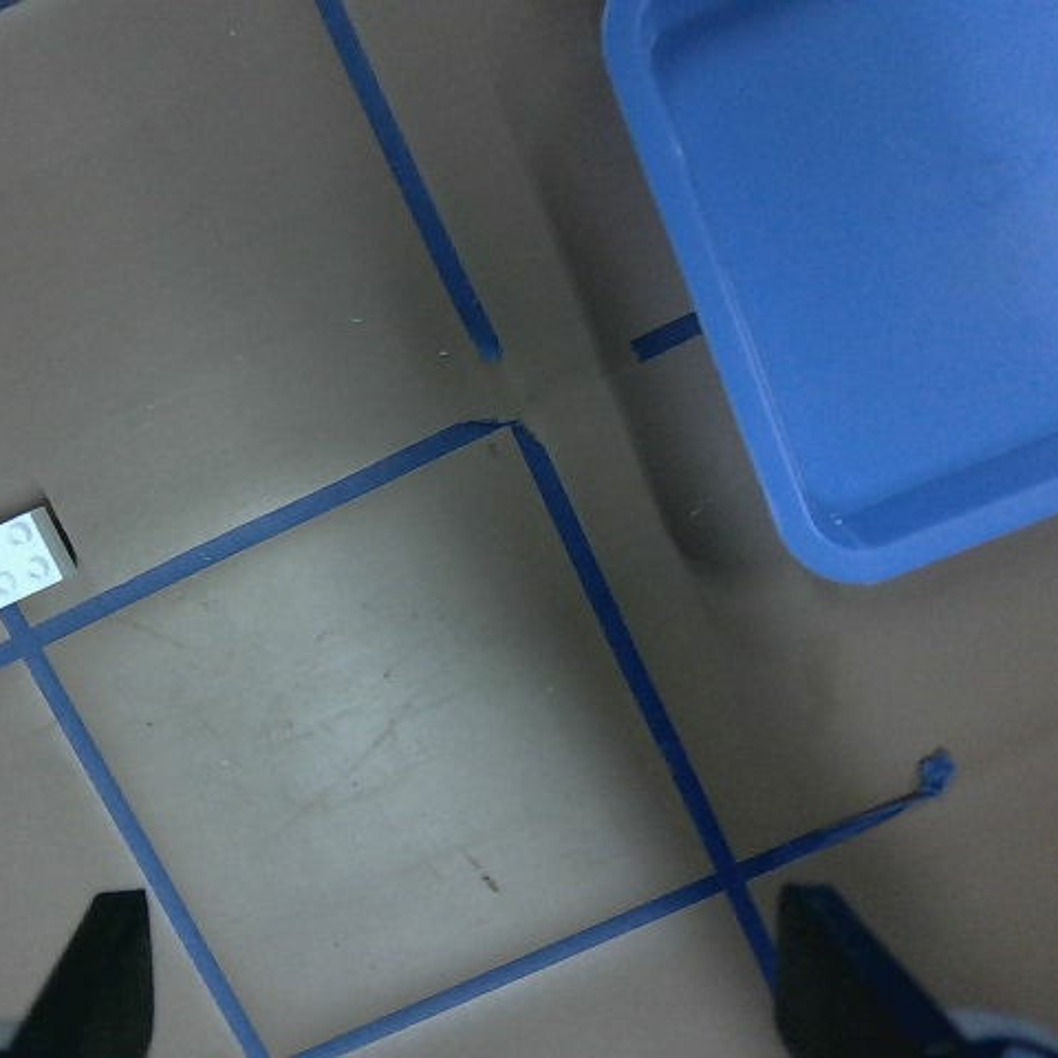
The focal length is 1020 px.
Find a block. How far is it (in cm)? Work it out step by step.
Location: (18, 556)
Edges: (2, 522), (37, 591)
Size in pixels = √((37 − 2)² + (591 − 522)²) = 77 px
Physical size ≈ 3.4 cm
Distance from the camera = focal length × physical size ÷ size in pixels = 1020 × 3.4 ÷ 77 = 45.0 cm
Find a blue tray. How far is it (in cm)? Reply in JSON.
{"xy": [865, 166], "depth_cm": 42.0}
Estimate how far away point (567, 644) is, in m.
0.459
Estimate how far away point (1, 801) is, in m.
0.474
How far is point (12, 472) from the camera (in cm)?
44.8
